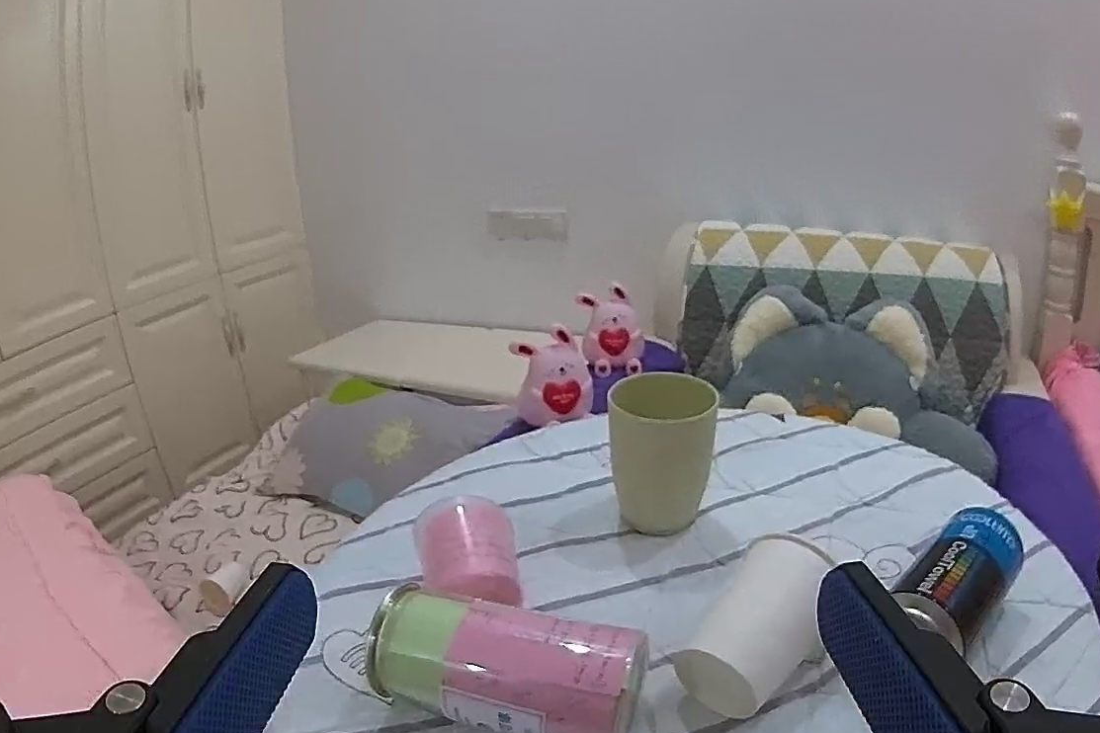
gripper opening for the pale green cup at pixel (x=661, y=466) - 0.071 metres
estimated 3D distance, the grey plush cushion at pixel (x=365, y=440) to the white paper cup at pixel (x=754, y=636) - 1.131 metres
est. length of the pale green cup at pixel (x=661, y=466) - 0.121 metres
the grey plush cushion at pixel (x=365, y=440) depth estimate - 1.273 metres
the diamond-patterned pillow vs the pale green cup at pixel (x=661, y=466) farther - The diamond-patterned pillow
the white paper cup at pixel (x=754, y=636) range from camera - 0.272 metres
